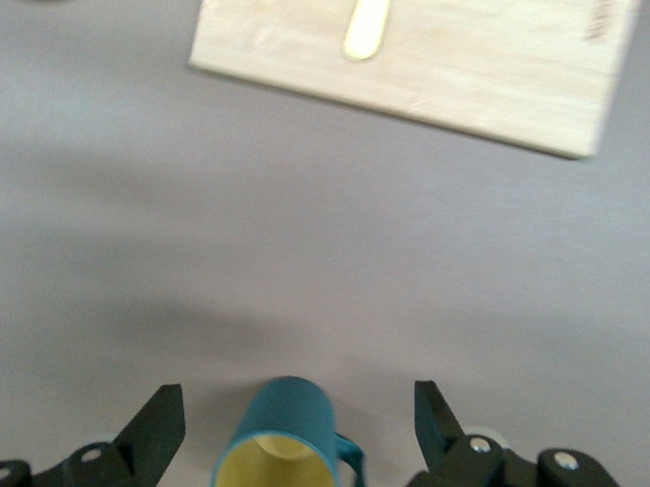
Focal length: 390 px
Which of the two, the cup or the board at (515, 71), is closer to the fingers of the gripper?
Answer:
cup
